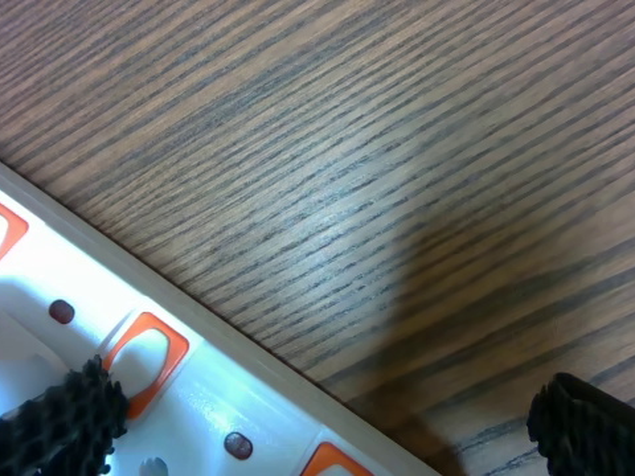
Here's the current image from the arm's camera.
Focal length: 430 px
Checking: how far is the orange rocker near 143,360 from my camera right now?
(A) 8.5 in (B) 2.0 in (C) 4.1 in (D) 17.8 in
C
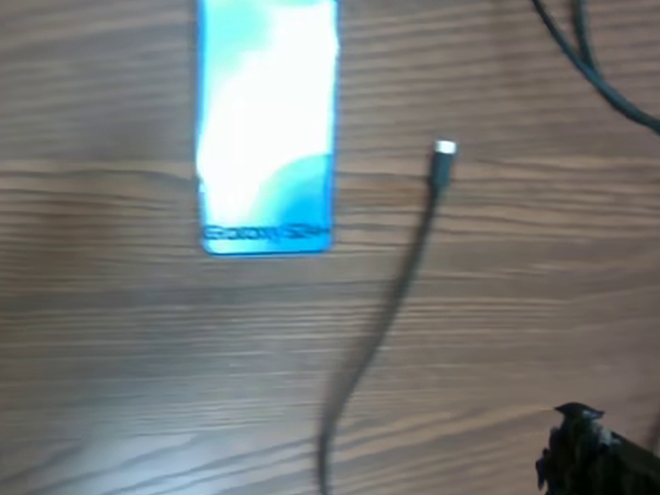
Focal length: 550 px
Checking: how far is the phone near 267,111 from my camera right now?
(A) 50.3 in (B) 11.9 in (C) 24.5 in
B
